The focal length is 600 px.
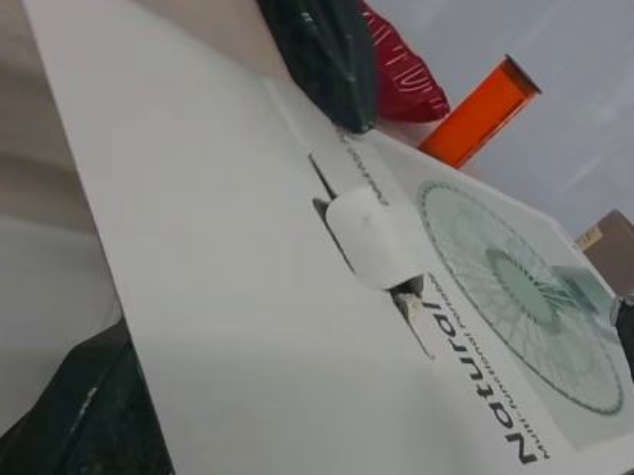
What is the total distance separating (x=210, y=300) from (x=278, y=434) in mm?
23

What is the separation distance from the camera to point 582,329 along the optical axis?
236 mm

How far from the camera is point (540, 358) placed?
182 millimetres

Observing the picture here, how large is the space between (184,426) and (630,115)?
841mm

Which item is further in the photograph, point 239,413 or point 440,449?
point 440,449

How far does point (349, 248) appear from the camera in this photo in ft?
0.462

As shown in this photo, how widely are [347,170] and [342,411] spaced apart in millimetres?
96

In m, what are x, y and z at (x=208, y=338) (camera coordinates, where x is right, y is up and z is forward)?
(-0.015, -0.014, 0.084)

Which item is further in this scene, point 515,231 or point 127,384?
point 515,231

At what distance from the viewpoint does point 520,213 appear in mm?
308

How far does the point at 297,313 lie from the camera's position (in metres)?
0.108

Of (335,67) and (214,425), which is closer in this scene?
(214,425)

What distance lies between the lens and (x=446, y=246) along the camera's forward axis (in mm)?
193

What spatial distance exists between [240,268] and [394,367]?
0.127ft

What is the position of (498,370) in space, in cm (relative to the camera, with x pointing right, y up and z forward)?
(4.8, -3.5, 15.4)

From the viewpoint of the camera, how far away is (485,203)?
269mm

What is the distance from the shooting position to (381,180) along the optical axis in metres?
0.191
